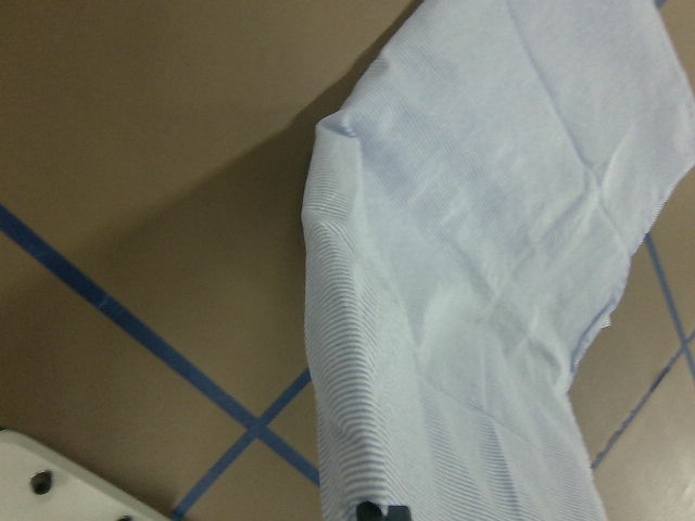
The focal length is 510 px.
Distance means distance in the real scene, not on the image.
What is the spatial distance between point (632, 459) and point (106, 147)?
0.684 m

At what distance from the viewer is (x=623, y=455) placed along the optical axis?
621 mm

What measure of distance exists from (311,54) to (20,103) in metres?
0.160

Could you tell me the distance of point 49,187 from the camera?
260 mm

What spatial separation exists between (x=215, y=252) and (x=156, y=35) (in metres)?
0.124

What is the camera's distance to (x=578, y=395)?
539 mm

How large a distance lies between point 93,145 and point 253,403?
190 mm

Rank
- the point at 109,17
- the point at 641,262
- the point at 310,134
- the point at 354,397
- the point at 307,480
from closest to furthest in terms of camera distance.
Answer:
the point at 354,397
the point at 109,17
the point at 310,134
the point at 307,480
the point at 641,262

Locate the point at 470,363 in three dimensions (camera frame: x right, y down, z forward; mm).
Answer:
(97, 79, 399)

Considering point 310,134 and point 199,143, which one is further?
point 310,134

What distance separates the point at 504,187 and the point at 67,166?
305mm

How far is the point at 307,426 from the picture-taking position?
370 millimetres

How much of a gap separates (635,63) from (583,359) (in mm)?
292

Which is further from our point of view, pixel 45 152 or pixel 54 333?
pixel 54 333

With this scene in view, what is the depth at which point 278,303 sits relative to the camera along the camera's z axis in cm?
33.9

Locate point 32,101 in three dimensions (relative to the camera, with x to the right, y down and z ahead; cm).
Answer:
(-15.6, -8.0, 24.9)

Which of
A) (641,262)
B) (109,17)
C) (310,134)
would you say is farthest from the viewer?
(641,262)

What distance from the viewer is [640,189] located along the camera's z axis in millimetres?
493

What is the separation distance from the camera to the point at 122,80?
26.5 cm

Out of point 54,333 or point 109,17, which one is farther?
point 54,333

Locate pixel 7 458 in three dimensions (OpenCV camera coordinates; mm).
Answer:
(-179, 103, 264)

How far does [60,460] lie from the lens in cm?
28.3

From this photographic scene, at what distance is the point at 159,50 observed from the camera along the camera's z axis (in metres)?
0.270
